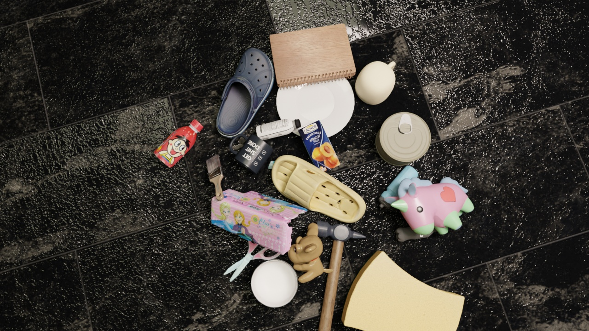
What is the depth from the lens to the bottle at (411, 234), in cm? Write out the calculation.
Edges: (396, 238), (431, 232)
Physical span across the line of sight ≈ 8.9 cm
Span in the image = sqrt((431 - 396)^2 + (238 - 232)^2) = 36 px
Focal length ≈ 420 px
Distance = focal length * physical span / span in the image = 420 * 8.9 / 36 = 103.8 cm
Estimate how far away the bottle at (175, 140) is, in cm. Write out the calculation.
Edges: (161, 160), (199, 122)
Physical span across the line of sight ≈ 14.2 cm
Span in the image = sqrt((199 - 161)^2 + (160 - 122)^2) = 54 px
Distance = focal length * physical span / span in the image = 420 * 14.2 / 54 = 110.4 cm
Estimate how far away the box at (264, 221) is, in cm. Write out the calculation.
Edges: (211, 199), (292, 232)
Physical span across the line of sight ≈ 21.6 cm
Span in the image = sqrt((292 - 211)^2 + (232 - 199)^2) = 87 px
Distance = focal length * physical span / span in the image = 420 * 21.6 / 87 = 104.3 cm
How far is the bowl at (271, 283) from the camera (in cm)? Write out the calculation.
Edges: (274, 259), (274, 307)
Physical span across the line of sight ≈ 11.9 cm
Span in the image = 307 - 259 = 48 px
Distance = focal length * physical span / span in the image = 420 * 11.9 / 48 = 104.1 cm
